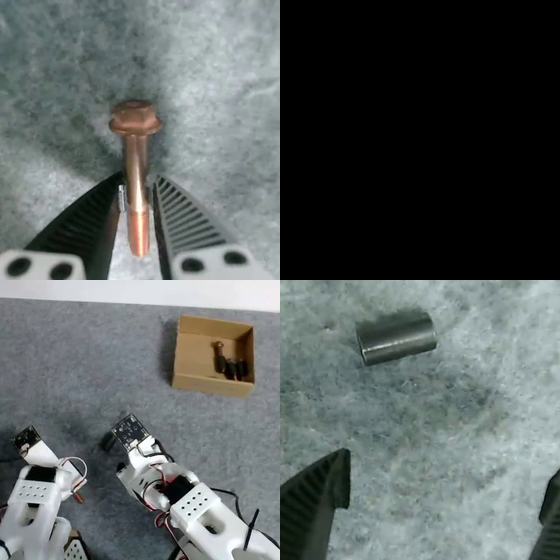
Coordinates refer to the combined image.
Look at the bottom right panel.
Q: For a two-finger grasp, how wide is the dark metal sleeve located at [395, 336]? A rough figure will do.
A: 3 cm wide.
